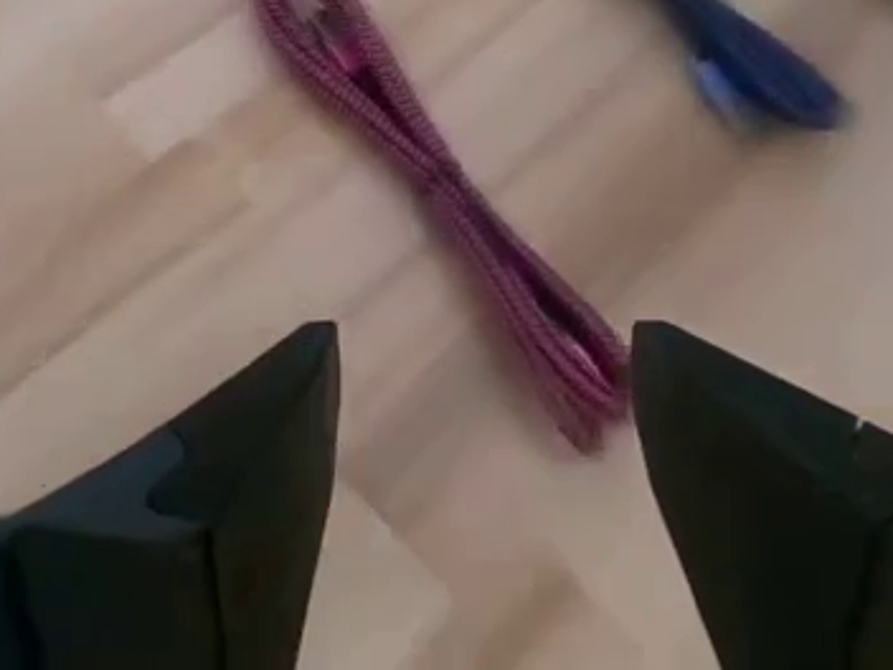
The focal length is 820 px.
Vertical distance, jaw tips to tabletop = 0.114m
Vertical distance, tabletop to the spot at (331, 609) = 0.000m
